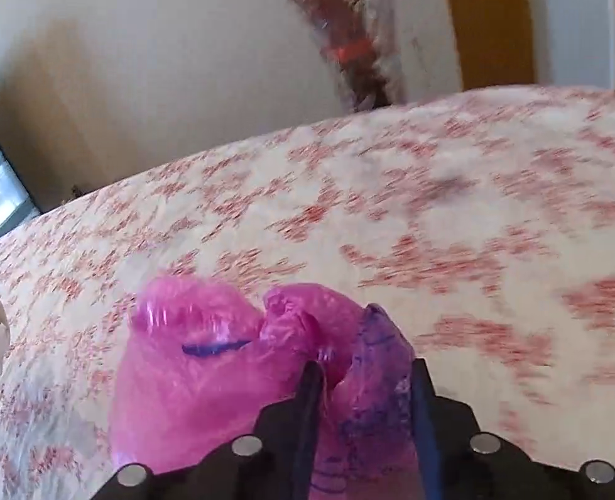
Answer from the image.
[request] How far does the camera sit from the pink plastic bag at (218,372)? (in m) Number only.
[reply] 0.128
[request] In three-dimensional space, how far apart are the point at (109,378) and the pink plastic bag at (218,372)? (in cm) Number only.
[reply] 14.8
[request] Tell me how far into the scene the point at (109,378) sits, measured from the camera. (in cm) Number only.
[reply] 22.5
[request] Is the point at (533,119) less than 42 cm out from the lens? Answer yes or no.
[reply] yes
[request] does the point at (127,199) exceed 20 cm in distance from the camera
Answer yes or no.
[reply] yes
